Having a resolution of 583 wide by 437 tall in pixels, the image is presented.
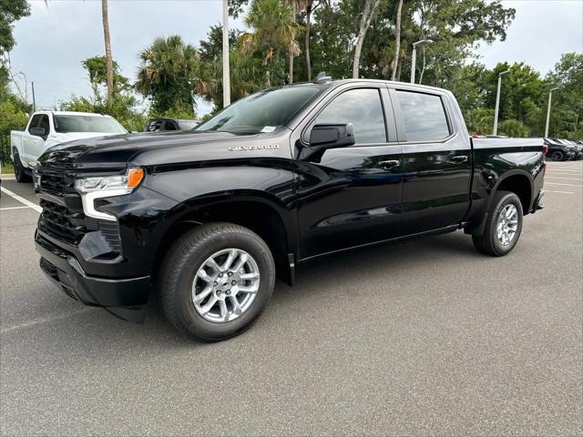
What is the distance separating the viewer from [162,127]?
42.0 feet

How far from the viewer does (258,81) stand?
26203mm

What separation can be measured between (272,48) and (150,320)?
25.1 meters

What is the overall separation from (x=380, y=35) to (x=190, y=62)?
17292 mm

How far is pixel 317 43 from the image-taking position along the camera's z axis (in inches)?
1329

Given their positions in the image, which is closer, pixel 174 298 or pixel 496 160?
pixel 174 298

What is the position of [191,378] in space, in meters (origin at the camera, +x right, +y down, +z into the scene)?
(-0.59, 0.94, 2.54)

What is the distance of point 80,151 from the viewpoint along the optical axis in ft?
8.80

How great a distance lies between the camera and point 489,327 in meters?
3.21

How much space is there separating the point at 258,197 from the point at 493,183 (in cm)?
296

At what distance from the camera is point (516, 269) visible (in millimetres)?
4562

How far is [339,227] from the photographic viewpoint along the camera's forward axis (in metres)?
3.41

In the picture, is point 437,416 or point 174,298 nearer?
point 437,416

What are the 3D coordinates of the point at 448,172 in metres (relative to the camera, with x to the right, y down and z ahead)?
(1.52, -0.45, 4.17)

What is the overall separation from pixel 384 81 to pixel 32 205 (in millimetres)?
7227

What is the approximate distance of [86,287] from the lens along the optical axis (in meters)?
2.55

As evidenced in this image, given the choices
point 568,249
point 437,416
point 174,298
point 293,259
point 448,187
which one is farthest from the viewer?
point 568,249

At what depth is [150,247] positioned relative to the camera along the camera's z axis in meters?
2.57

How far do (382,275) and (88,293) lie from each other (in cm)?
276

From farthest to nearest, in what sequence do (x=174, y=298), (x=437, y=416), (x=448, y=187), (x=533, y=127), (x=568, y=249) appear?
(x=533, y=127) > (x=568, y=249) > (x=448, y=187) > (x=174, y=298) > (x=437, y=416)

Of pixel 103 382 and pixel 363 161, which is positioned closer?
pixel 103 382

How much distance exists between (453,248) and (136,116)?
48.1 feet

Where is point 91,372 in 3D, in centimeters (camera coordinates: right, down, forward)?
(-121, 93, 260)
